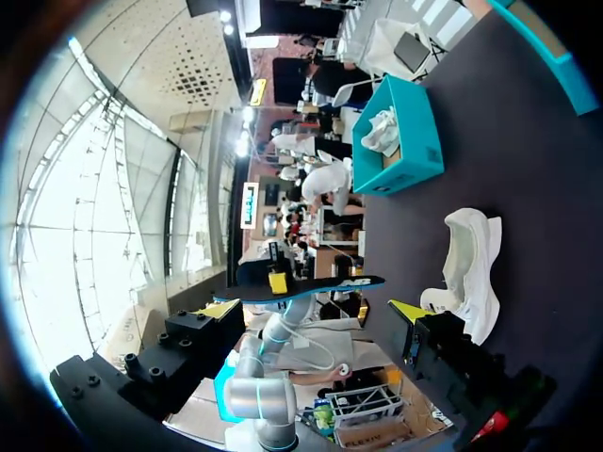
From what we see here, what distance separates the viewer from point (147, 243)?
153.76 inches

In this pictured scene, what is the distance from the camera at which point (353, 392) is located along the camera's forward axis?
1.657 m

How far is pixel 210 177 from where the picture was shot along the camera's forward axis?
5.782 meters

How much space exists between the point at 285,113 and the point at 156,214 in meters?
5.218

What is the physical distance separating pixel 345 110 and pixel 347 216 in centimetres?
278.3

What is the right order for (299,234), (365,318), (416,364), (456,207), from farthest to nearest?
(299,234)
(365,318)
(456,207)
(416,364)

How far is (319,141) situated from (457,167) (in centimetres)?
250.0

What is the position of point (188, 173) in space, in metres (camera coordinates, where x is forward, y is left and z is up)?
(5.351, 4.140, 1.903)

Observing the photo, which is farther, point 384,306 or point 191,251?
point 191,251

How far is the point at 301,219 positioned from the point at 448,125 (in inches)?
136.43

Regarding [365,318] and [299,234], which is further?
[299,234]

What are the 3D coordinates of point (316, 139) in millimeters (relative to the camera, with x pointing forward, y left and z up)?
(2583, -10, 1294)

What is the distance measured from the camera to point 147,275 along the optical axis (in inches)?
147.99

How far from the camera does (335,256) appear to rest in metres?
2.789

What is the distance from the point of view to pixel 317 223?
277.4cm

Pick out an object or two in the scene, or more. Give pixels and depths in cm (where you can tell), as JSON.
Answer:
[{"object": "shoe", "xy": [468, 271]}, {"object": "box", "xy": [400, 141], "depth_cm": 40.4}]

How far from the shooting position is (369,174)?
30.08 inches

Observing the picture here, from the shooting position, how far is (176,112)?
167.53 inches
